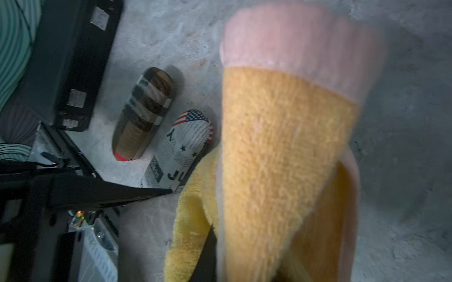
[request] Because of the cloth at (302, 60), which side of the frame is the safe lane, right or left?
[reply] Left.
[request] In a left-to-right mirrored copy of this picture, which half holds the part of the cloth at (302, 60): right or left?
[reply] Left.
